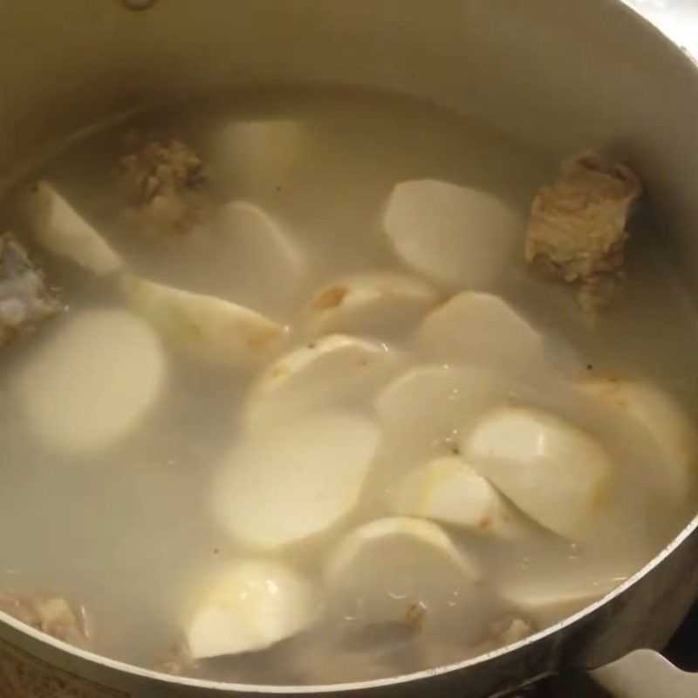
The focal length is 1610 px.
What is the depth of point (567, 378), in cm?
57.4
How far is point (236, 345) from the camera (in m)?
0.578
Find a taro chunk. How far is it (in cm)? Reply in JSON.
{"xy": [408, 578], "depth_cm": 51.4}
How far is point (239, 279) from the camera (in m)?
0.604
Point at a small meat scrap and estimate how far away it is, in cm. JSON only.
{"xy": [583, 227], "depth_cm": 57.8}
